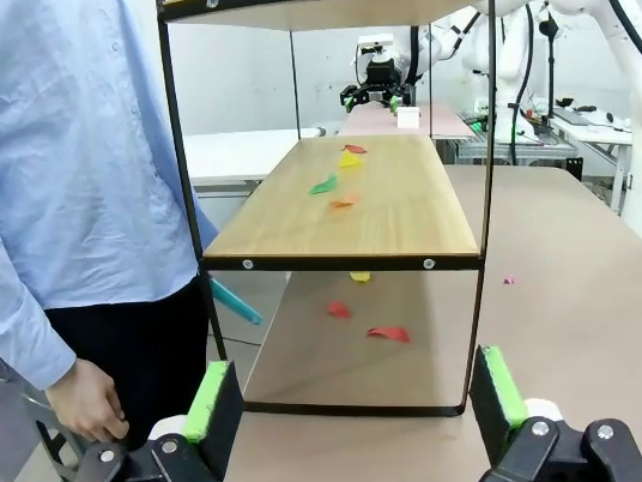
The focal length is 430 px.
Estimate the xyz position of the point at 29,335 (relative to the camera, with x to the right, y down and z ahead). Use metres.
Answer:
(-0.304, 0.096, 0.372)

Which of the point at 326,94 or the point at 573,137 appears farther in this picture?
the point at 326,94

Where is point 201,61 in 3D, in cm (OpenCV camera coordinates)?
(-74.0, -111.0, 246.1)

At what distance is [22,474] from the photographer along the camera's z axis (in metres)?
1.136

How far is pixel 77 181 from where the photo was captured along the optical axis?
427 mm

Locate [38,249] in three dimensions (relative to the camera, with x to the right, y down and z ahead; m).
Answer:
(-0.313, 0.008, 0.411)

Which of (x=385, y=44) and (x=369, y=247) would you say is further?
(x=385, y=44)

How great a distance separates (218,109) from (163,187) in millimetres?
2356

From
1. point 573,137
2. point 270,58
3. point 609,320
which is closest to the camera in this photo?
point 609,320

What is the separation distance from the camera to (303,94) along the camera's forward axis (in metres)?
3.377

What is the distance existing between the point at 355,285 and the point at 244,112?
9.446 ft

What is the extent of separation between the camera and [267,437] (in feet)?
1.131

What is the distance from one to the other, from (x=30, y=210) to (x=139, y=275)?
0.160 m

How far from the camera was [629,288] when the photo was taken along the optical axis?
489 mm

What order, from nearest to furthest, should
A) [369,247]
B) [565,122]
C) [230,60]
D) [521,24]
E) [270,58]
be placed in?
[369,247]
[521,24]
[565,122]
[230,60]
[270,58]

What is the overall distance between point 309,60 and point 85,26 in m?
3.094

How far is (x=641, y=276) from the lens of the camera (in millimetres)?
509

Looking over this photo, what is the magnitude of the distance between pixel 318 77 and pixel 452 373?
3.251 metres

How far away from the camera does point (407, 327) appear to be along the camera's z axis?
1.533ft

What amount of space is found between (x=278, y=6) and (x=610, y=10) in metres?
0.774

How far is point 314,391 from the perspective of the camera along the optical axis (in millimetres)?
392

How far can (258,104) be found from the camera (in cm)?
341.4

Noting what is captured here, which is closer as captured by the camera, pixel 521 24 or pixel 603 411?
pixel 603 411
